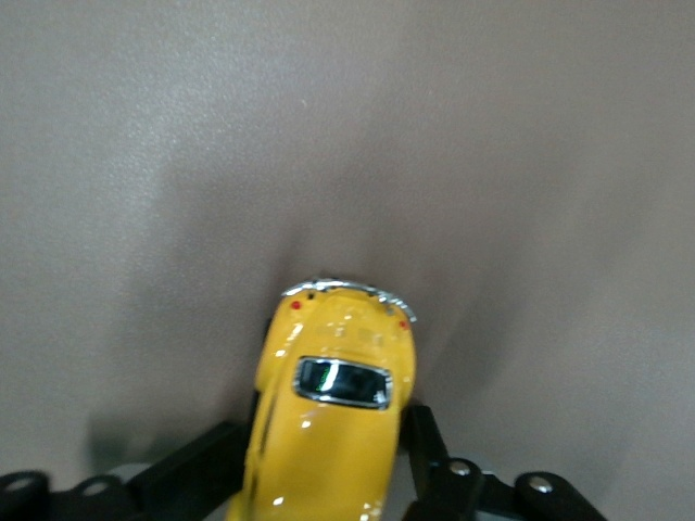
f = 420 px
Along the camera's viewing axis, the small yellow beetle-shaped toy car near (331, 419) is 11.6 cm out.
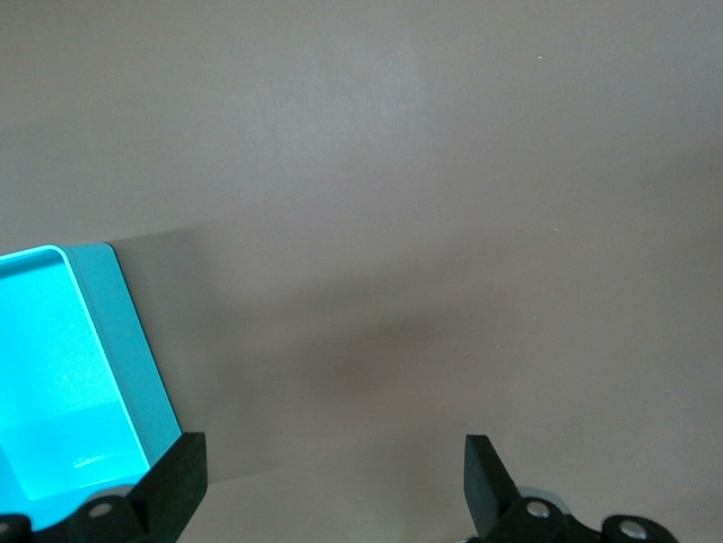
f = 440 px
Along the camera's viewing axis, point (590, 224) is 53.5 cm out.
